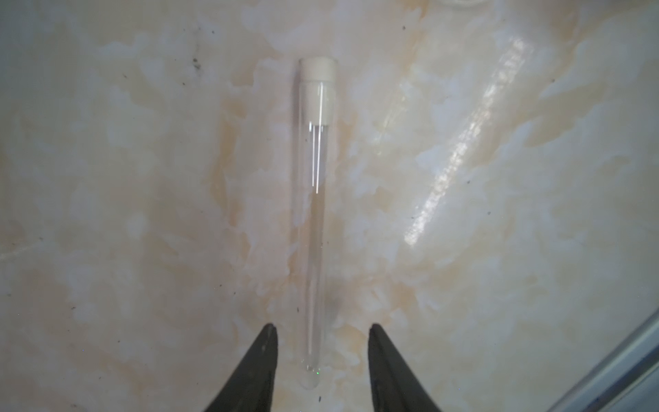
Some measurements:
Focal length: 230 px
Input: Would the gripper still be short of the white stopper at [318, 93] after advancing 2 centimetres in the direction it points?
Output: yes
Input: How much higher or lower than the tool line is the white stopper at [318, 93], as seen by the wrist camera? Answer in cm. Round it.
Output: up: 8 centimetres
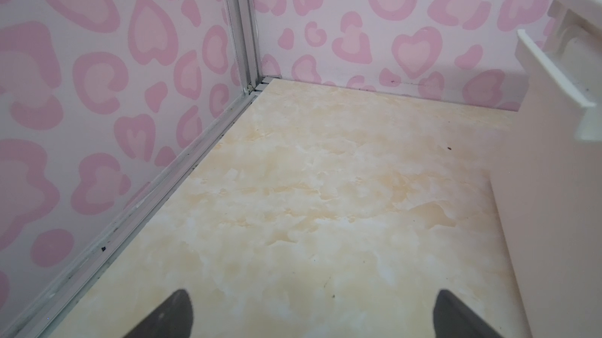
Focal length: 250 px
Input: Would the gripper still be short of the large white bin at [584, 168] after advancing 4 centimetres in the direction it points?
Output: yes
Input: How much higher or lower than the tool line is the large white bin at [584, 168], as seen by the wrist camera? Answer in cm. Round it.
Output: up: 2 centimetres
